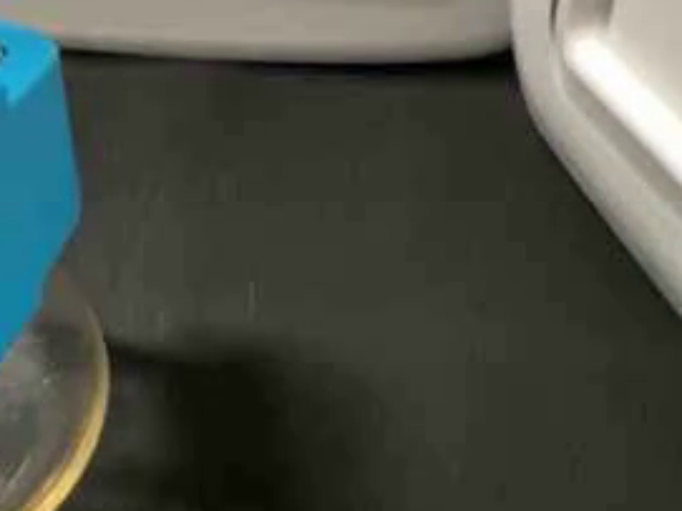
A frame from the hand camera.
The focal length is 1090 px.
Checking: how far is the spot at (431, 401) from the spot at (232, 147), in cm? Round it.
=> roughly 11 cm
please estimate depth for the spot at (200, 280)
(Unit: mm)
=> roughly 272 mm
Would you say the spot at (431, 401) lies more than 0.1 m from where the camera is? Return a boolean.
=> true
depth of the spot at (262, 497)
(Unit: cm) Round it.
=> roughly 22 cm
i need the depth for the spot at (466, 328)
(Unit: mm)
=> roughly 258 mm
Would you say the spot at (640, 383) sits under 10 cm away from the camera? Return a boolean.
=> false
